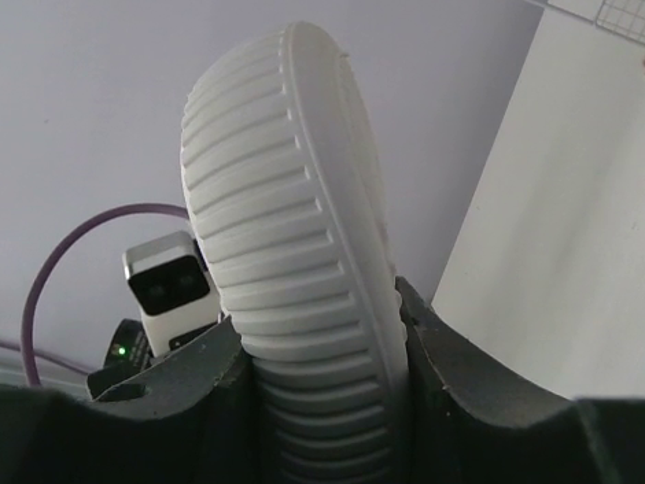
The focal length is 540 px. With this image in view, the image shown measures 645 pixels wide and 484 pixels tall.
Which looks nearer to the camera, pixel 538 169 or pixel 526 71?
pixel 538 169

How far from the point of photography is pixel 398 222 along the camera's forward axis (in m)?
0.885

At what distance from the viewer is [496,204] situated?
0.723 metres

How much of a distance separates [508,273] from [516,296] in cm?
4.0

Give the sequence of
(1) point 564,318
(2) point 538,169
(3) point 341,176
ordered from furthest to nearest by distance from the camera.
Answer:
(2) point 538,169 > (1) point 564,318 > (3) point 341,176

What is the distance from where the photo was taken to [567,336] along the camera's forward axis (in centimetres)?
50.6

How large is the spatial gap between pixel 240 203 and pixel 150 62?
759 millimetres

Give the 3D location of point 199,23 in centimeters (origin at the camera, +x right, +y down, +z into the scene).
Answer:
(-17.3, -30.8, 75.1)

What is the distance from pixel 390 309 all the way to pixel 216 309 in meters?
0.263

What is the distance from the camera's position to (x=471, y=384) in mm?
76

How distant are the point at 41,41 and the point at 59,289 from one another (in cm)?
38.9

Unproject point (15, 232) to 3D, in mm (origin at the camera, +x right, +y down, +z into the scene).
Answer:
(-479, -16, 862)

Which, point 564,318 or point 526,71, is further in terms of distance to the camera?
point 526,71

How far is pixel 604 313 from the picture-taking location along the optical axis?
0.461 metres

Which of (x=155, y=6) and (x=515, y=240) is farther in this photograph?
(x=155, y=6)

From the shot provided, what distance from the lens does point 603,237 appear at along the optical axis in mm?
486

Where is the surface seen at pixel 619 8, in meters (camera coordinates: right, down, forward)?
(0.314, -0.246, 0.535)

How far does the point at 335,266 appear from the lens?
88 mm

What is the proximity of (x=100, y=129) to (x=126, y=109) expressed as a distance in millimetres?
51

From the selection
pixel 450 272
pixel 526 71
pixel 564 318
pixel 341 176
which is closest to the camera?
pixel 341 176

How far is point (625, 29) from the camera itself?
1.696 feet

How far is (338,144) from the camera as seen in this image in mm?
90

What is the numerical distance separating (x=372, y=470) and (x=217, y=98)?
2.78 inches
